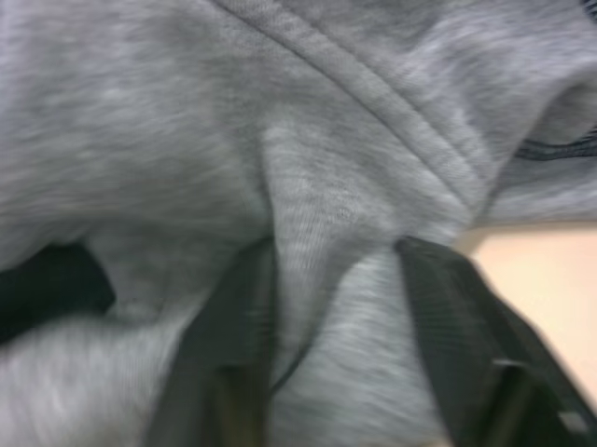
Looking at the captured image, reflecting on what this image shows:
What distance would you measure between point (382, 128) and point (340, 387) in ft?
0.207

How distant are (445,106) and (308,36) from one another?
1.44 inches

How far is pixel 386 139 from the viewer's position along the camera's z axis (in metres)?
0.090

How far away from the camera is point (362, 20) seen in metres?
0.081

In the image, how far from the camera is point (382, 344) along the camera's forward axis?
88mm

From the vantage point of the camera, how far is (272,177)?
0.285ft

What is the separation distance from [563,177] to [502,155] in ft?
0.074

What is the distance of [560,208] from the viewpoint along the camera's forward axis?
93mm

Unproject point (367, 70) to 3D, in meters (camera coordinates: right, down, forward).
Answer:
(0.016, -0.036, 0.085)

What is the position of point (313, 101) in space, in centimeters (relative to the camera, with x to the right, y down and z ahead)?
(0.4, -2.9, 8.6)

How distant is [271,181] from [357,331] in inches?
1.67

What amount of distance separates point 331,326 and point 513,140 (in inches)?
2.60

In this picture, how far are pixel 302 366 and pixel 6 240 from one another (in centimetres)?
7.1

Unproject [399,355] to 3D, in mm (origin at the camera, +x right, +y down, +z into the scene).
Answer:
(24, 31, 87)

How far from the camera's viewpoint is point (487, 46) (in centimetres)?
8.4

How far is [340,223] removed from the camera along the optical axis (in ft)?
0.297

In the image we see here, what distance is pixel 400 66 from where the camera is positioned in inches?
3.34

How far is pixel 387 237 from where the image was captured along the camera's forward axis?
99mm
